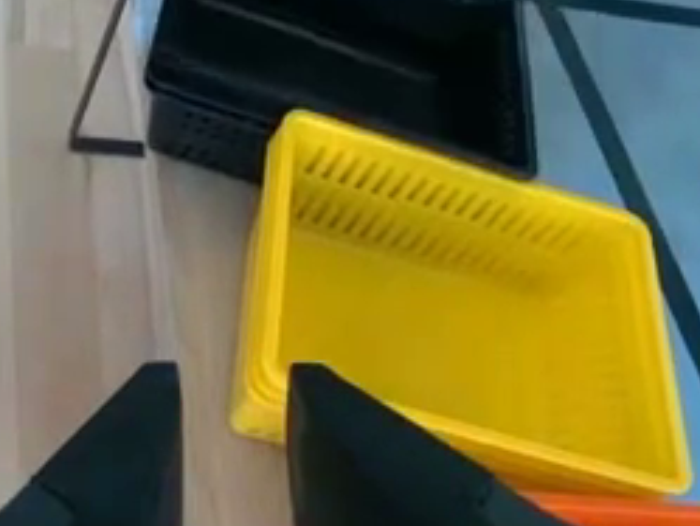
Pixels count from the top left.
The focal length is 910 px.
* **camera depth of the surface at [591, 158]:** 201.8 cm
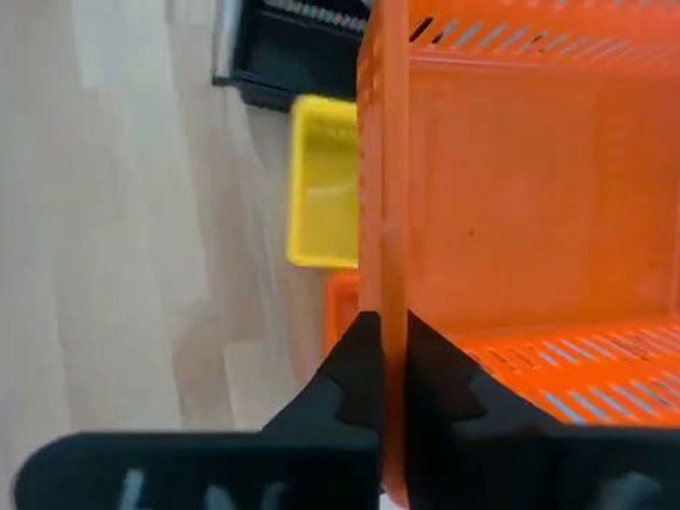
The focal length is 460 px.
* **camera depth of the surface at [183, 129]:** 49.1 cm
